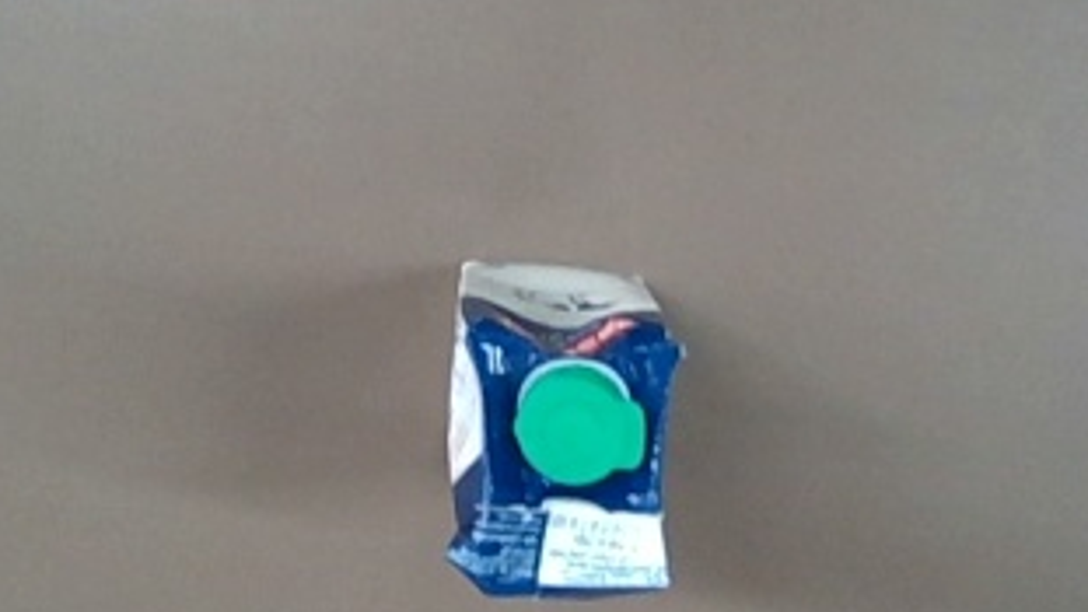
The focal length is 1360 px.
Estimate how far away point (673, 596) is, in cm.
57.5
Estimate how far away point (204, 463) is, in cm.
57.1
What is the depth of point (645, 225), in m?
0.558
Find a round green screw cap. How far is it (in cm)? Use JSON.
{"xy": [578, 428], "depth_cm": 36.9}
